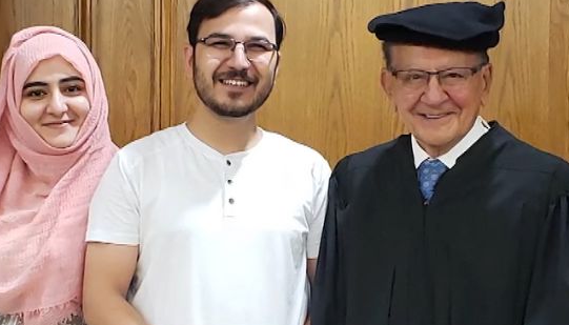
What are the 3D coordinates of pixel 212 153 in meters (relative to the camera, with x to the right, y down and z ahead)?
(-0.16, -0.02, 1.91)

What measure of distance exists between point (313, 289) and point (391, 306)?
0.23 meters

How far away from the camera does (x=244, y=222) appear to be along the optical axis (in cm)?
185

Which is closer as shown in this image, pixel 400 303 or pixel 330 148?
pixel 400 303

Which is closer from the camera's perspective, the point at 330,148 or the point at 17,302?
the point at 17,302

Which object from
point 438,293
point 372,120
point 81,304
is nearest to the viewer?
point 438,293

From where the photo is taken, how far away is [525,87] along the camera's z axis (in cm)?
253

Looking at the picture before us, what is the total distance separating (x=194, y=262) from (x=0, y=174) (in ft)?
1.80

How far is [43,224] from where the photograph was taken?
1957 mm

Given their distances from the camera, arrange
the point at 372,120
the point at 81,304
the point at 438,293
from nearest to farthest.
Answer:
the point at 438,293 → the point at 81,304 → the point at 372,120

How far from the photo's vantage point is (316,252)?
195cm

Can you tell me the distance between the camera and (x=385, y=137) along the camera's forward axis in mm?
2601

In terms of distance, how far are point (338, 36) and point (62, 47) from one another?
896mm

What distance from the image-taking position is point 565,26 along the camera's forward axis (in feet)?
8.26

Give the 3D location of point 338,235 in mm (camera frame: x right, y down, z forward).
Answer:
(114, 154, 1842)

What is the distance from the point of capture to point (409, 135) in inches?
72.6

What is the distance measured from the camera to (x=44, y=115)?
2.00 m

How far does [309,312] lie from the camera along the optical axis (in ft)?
6.26

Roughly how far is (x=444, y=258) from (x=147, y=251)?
24.7 inches

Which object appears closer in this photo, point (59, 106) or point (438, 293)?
point (438, 293)

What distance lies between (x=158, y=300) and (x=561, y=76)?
1385mm

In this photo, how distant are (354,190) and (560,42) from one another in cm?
103

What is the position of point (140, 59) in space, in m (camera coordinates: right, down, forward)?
(-0.44, -0.32, 2.65)
